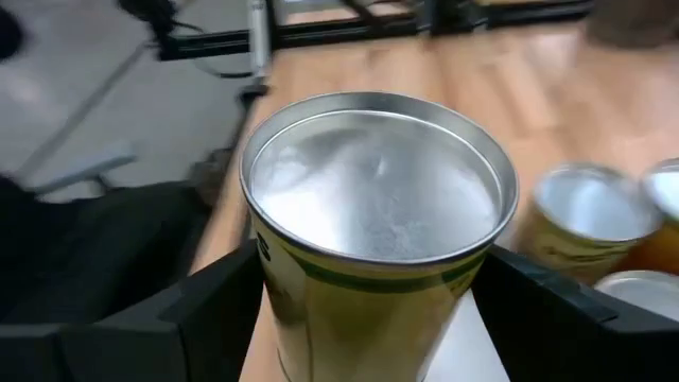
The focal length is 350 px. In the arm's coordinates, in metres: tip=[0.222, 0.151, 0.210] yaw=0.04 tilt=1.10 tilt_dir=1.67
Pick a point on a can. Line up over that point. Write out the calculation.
Can: pixel (592, 215)
Spot straight below the gripper: (370, 251)
Gap right in the picture ≈ 0.141 m
Gap up in the picture ≈ 0.077 m
Picture right, in the arm's axes = (cos(yaw), sin(yaw)) = (cos(0.04), sin(0.04)) = (0.999, 0.040)
Picture up, in the arm's axes = (-sin(yaw), cos(yaw)) = (-0.040, 0.999)
Move = gap right · picture right + gap up · picture up = 0.141 · (0.999, 0.040) + 0.077 · (-0.040, 0.999) = (0.138, 0.083) m
Goal = tip + move = (0.222, 0.151) + (0.138, 0.083) = (0.360, 0.234) m
Length of the move = √(0.138² + 0.083²) = 0.161 m
Lined up to begin with (within 0.02 m)? 0.161 ≥ 0.02, so no
